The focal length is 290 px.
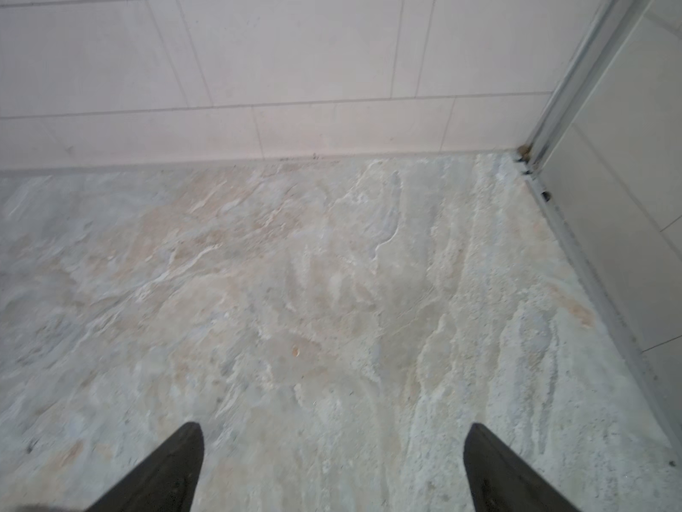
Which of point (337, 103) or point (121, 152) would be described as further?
point (121, 152)

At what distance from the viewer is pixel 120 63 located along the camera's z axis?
15.79 inches

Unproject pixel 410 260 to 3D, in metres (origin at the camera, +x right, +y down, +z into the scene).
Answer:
(0.088, 0.008, 0.376)

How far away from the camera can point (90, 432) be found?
0.258 meters

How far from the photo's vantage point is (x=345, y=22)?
38.6 cm

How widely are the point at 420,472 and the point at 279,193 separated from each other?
0.373 m

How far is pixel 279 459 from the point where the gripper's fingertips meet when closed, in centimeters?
20.4

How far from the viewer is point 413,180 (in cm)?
46.3

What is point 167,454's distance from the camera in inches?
2.77

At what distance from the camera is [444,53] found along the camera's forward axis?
1.369 ft

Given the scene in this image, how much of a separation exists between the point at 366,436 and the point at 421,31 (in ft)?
1.502

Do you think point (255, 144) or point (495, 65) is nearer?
point (495, 65)

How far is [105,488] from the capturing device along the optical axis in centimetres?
23.3

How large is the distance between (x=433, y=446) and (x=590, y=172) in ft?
1.379

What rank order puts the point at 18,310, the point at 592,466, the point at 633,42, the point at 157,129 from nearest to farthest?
the point at 592,466 → the point at 18,310 → the point at 633,42 → the point at 157,129

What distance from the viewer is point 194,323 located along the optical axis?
1.063 feet

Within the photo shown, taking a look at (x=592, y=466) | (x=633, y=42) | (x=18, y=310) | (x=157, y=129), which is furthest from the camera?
(x=157, y=129)

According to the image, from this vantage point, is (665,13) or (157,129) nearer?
(665,13)

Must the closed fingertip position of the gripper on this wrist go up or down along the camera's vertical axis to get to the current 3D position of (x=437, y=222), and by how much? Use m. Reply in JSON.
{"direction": "up", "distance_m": 0.098}

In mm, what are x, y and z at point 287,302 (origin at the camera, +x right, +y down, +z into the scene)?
(-66, 54, 341)

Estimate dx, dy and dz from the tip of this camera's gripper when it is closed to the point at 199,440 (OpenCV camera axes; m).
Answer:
(-0.039, -0.003, -0.007)

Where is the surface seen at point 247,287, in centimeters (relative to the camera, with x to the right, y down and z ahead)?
(-11.8, 3.9, 35.2)

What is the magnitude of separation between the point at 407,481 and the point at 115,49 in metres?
0.589

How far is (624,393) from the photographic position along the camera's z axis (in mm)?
288

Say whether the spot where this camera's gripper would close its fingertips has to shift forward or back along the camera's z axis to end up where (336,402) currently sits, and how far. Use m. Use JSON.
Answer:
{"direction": "forward", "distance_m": 0.188}

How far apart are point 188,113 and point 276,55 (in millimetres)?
167

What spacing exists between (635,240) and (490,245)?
163 mm
